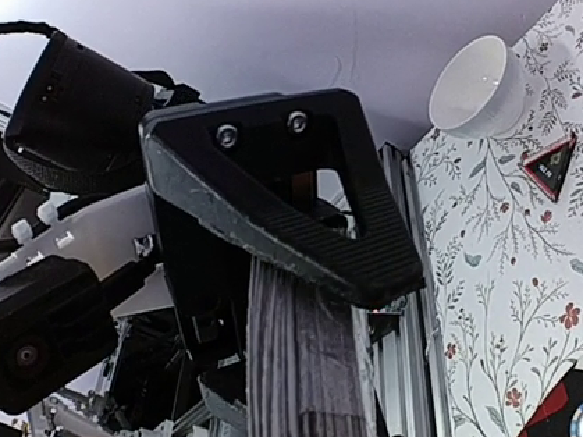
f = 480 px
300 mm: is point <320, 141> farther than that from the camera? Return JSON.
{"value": false}
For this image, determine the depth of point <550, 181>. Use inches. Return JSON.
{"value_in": 14.5}
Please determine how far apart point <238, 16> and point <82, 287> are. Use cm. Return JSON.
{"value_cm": 54.1}
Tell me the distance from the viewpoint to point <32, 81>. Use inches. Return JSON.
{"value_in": 6.9}
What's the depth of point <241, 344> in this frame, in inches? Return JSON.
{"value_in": 7.1}
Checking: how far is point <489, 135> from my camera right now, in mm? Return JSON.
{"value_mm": 452}
